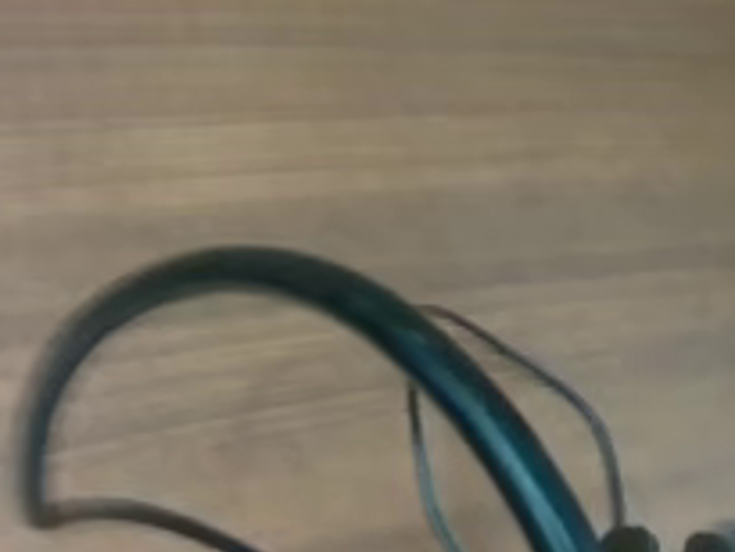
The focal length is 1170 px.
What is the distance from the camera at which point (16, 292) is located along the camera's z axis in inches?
18.59

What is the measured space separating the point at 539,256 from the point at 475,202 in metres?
0.038

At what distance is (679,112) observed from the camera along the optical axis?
592 mm

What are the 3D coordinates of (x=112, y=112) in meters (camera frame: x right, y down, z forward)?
(-0.101, -0.069, 0.521)

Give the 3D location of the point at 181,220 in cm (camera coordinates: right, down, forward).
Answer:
(-7.1, -2.3, 50.1)

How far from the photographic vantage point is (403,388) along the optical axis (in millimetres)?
481

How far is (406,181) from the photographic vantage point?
20.97 inches

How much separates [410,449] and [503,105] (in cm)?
18.5

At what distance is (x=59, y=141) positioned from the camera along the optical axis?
508 mm

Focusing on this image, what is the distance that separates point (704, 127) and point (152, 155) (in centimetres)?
27.1

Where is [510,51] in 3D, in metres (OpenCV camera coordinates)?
(0.072, -0.113, 0.586)

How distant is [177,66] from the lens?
539 mm

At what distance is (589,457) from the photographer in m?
0.481

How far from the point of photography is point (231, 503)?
446 mm

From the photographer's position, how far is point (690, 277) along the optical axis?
1.764 feet
